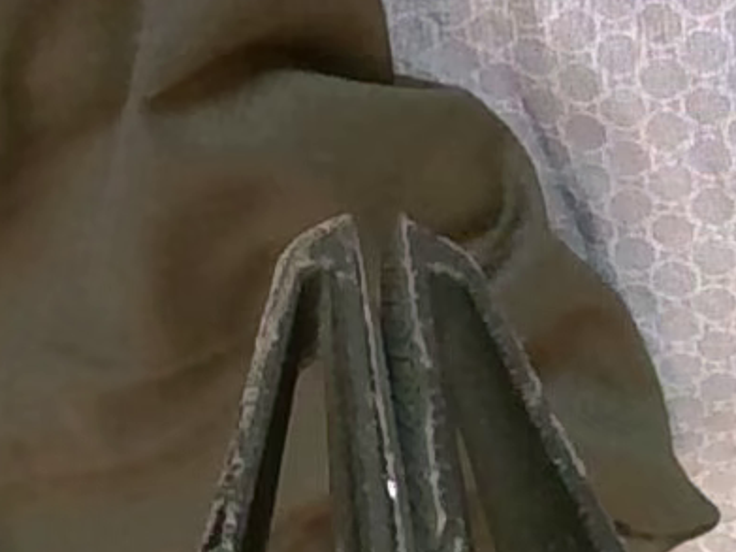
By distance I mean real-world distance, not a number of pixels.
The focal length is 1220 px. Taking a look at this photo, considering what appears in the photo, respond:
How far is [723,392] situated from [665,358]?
13 mm

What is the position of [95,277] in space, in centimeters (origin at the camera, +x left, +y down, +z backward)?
(4.5, 0.1, -19.3)

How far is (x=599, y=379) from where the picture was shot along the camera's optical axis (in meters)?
0.206

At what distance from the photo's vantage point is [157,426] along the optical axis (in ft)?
0.707

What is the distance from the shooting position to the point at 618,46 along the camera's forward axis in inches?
7.62

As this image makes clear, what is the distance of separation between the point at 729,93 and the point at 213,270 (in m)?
0.086

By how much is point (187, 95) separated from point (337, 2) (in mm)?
25

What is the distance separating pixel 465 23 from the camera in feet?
0.641

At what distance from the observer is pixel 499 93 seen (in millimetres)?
201

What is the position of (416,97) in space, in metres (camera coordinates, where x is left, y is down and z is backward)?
(-0.006, -0.026, -0.181)

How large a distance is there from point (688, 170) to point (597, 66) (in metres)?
0.023

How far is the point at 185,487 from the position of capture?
0.750ft

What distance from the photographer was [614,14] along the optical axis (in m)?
0.191

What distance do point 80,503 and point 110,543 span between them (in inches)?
0.41

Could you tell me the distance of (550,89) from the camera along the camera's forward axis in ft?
0.652

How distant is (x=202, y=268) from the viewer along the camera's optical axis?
0.618 ft

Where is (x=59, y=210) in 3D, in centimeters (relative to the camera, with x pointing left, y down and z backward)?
(5.3, -1.1, -19.9)
